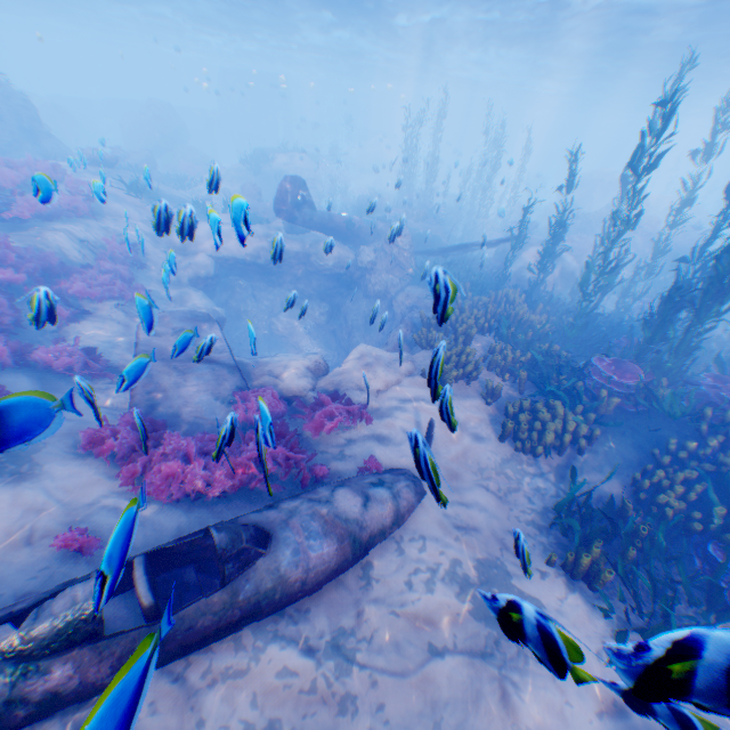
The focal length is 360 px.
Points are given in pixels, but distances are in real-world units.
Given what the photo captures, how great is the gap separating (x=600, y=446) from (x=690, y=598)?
2804 mm

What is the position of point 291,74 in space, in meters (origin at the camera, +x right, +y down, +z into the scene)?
(-12.04, -47.50, 59.72)

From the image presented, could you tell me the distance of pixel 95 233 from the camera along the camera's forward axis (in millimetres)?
13797

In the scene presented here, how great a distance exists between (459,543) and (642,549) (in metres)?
3.03

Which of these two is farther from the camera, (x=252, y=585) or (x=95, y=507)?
(x=95, y=507)

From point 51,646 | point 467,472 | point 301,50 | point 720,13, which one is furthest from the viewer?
point 301,50

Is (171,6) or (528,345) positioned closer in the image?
(528,345)

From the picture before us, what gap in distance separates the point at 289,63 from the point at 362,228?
158 feet

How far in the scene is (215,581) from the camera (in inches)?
186

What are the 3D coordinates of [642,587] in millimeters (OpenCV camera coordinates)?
(4292, 3446, 5641)

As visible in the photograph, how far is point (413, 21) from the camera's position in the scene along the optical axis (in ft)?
84.9

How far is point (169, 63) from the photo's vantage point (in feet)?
223

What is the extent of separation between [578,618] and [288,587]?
406cm

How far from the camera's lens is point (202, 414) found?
720 cm

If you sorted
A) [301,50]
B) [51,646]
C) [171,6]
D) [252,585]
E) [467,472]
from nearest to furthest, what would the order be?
[51,646]
[252,585]
[467,472]
[171,6]
[301,50]

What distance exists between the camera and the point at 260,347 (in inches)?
705

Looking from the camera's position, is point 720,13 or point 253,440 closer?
point 253,440

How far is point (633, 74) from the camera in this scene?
31062 mm

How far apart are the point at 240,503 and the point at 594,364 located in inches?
321

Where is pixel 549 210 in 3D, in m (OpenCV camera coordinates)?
(18.42, -15.46, 36.50)

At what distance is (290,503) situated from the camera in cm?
524

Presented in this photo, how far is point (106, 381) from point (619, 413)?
12.0 m

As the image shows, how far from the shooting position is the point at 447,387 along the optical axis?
3383 millimetres
